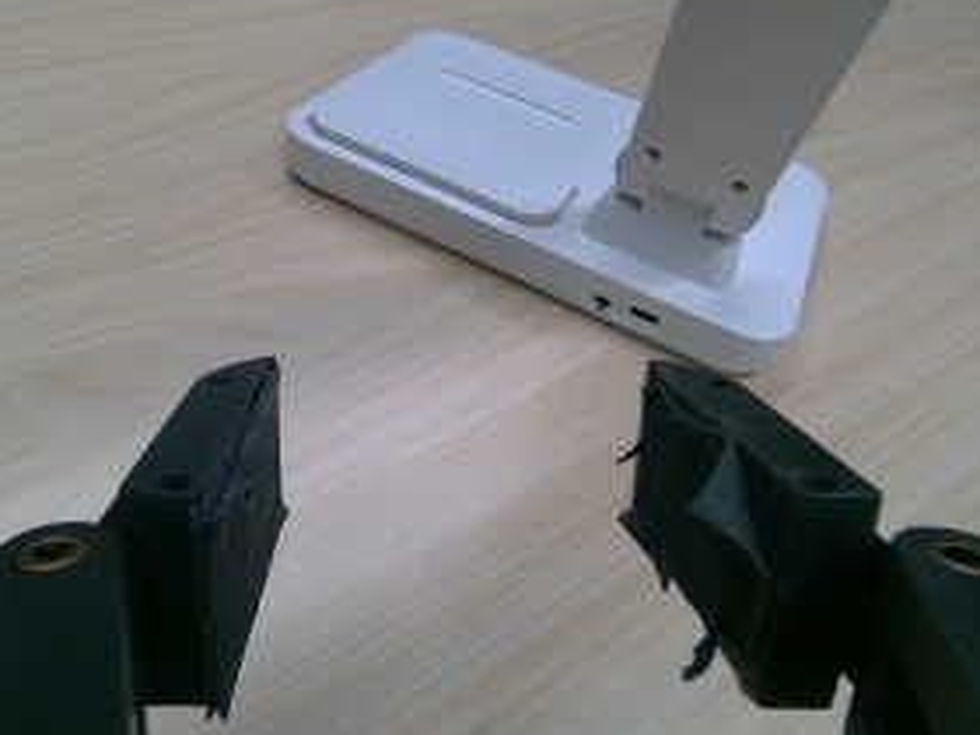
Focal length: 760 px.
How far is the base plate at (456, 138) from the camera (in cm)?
24.2
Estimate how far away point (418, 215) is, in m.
0.24
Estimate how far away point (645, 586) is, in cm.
17.2
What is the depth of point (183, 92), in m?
0.29
